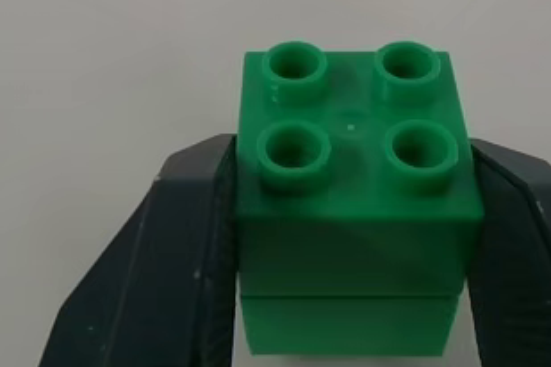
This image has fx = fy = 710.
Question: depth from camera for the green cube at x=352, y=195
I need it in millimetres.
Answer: 87

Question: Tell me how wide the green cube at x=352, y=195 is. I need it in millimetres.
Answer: 30

